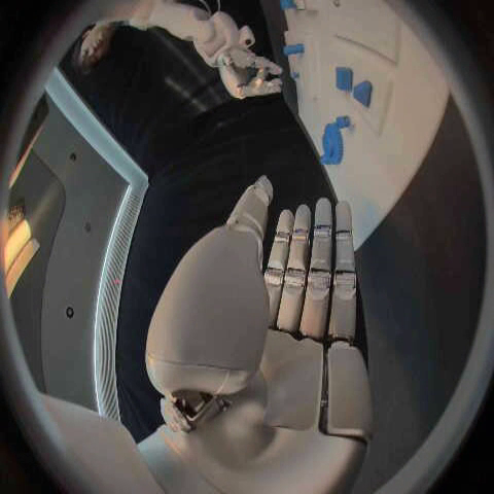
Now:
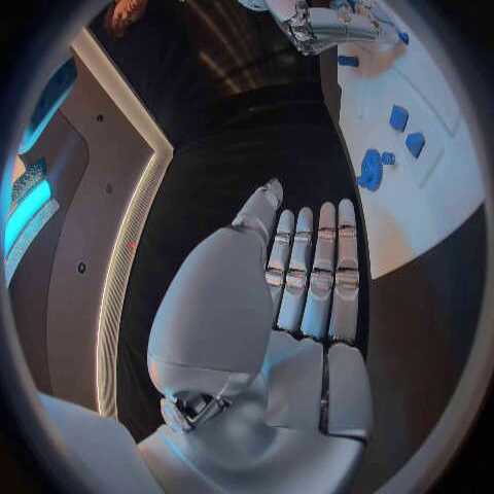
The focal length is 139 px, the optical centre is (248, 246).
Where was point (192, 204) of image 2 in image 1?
[171, 228]
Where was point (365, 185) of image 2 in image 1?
[330, 161]
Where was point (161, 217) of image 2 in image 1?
[142, 248]
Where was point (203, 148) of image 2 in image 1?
[176, 172]
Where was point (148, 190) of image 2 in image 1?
[127, 223]
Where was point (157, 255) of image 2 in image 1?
[143, 287]
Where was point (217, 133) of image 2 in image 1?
[189, 154]
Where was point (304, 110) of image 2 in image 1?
[269, 115]
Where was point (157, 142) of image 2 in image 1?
[132, 173]
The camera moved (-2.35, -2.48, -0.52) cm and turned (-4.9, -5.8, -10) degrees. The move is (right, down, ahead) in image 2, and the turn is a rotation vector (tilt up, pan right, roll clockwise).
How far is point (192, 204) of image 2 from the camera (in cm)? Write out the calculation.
Match in image 1: (171, 228)
Lens distortion: too large to triangulate
Depth by eye ≈ 107.4 cm
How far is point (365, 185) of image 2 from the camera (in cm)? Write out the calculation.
Match in image 1: (330, 161)
Lens distortion: too large to triangulate
Depth by eye ≈ 19.8 cm
